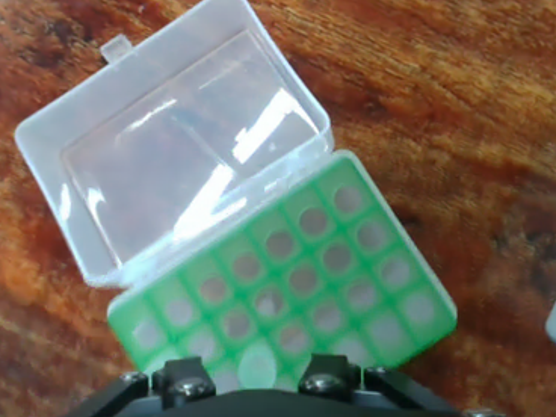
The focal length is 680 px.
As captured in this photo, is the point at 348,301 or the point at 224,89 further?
the point at 224,89

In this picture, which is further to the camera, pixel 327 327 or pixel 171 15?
pixel 171 15

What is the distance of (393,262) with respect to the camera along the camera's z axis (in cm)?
28.2

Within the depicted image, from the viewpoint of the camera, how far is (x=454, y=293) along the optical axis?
0.418 metres

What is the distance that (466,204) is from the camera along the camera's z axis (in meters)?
0.414

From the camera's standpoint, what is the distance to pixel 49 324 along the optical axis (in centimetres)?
42.1

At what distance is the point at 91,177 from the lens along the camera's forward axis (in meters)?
0.398

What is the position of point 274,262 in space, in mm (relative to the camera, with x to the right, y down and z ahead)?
(-2, 22, 281)

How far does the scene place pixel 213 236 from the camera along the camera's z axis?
28.3cm

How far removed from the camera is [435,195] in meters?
0.414

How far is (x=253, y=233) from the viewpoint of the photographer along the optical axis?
0.922 feet

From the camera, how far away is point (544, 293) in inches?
16.44

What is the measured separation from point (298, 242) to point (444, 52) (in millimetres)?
190

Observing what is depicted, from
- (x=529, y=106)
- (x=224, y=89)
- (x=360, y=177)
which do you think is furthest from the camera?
(x=529, y=106)

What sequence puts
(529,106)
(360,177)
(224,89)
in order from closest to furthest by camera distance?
1. (360,177)
2. (224,89)
3. (529,106)

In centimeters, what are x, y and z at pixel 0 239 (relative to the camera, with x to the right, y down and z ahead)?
(-16.9, 1.9, 41.7)

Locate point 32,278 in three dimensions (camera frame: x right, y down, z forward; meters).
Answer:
(-0.150, 0.043, 0.419)

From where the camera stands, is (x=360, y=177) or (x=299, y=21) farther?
(x=299, y=21)

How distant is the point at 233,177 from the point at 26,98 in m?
0.137

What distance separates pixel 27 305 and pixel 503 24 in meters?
0.334

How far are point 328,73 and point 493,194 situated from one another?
123mm

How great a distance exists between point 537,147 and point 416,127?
0.238ft

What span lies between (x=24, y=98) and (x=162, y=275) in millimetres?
190
